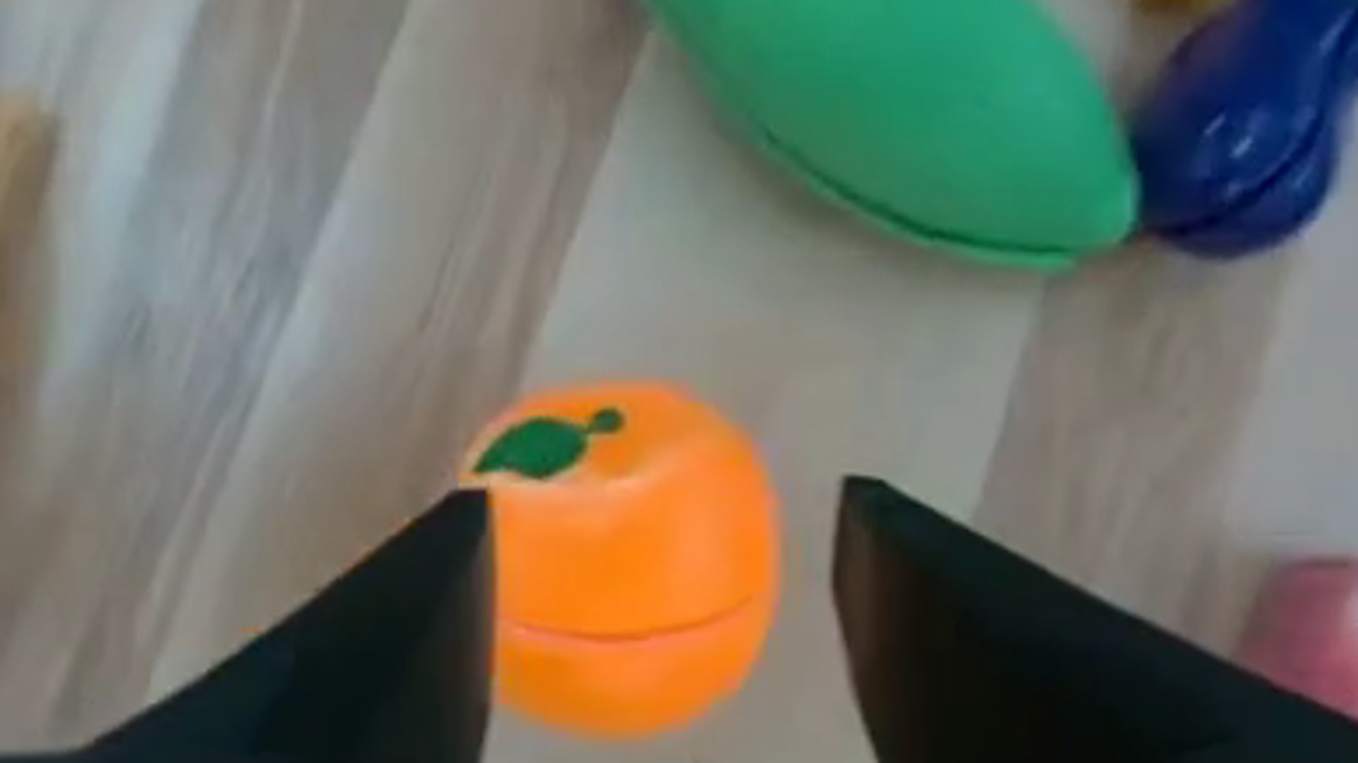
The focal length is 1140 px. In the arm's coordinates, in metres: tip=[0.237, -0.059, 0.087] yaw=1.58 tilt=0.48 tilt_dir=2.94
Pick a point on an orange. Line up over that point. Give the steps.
Orange: pixel (624, 554)
Spot straight below the gripper: (588, 514)
Gap right in the picture ≈ 0.005 m
Gap up in the picture ≈ -0.006 m
Picture right, in the arm's axes = (cos(yaw), sin(yaw)) = (cos(1.58), sin(1.58)) = (-0.009, 1.000)
Picture up, in the arm's axes = (-sin(yaw), cos(yaw)) = (-1.000, -0.009)
Move = gap right × picture right + gap up × picture up = 0.005 × (-0.009, 1.000) + (-0.006) × (-1.000, -0.009) = (0.006, 0.005) m
Target = tip + move = (0.237, -0.059) + (0.006, 0.005) = (0.243, -0.054) m
Distance to move = √(0.006² + 0.005²) = 0.008 m
Lined up to begin with (within 0.02 m)? 0.008 < 0.02, so yes
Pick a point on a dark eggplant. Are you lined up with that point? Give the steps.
Dark eggplant: pixel (1272, 36)
Spot straight below the gripper: (588, 514)
Gap right in the picture ≈ 0.122 m
Gap up in the picture ≈ 0.080 m
Picture right, in the arm's axes = (cos(yaw), sin(yaw)) = (cos(1.58), sin(1.58)) = (-0.009, 1.000)
Picture up, in the arm's axes = (-sin(yaw), cos(yaw)) = (-1.000, -0.009)
Move = gap right × picture right + gap up × picture up = 0.122 × (-0.009, 1.000) + 0.080 × (-1.000, -0.009) = (-0.081, 0.121) m
Target = tip + move = (0.237, -0.059) + (-0.081, 0.121) = (0.156, 0.062) m
Distance to move = √((-0.081)² + 0.121²) = 0.146 m
Lined up (within 0.02 m)? 0.146 ≥ 0.02, so no
